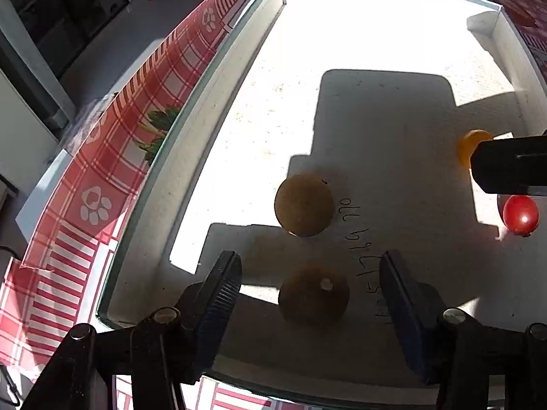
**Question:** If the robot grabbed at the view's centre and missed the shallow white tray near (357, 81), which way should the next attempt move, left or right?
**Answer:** Right.

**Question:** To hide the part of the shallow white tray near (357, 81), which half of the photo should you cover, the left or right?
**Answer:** Right.

